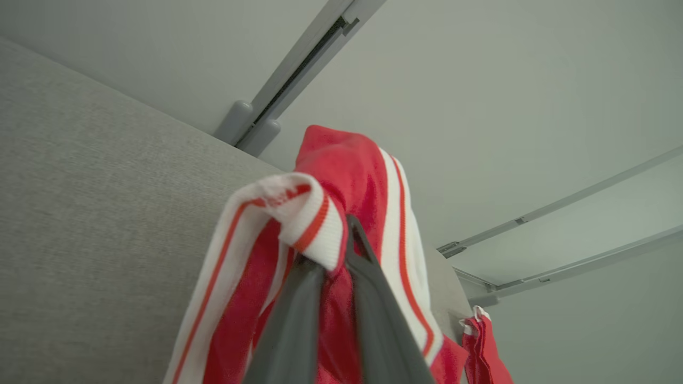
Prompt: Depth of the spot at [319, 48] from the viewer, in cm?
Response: about 47.9 cm

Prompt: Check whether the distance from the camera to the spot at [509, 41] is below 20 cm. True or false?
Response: false

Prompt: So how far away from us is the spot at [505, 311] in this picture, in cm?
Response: about 108.7 cm

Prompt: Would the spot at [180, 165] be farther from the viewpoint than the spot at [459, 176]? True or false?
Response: false

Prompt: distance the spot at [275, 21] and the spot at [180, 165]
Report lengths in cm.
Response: about 33.6 cm

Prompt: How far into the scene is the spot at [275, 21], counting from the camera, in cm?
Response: about 42.7 cm

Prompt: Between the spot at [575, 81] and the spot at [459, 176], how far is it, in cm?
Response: about 34.4 cm

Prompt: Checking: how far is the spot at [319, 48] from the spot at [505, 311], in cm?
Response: about 120.6 cm

